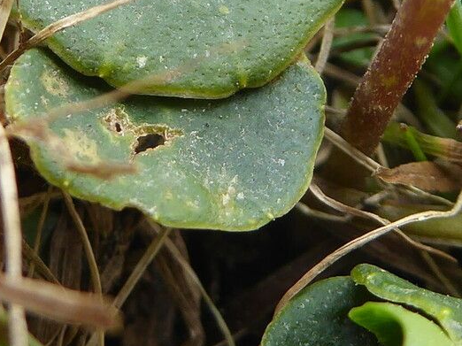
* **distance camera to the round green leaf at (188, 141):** 0.058 metres
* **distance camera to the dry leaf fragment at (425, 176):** 0.066 metres
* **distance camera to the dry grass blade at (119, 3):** 0.057 metres
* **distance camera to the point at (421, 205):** 0.066 metres
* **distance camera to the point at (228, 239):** 0.076 metres
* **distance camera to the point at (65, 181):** 0.053 metres
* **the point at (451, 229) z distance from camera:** 0.064 metres
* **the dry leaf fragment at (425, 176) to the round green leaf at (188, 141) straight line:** 0.017 metres
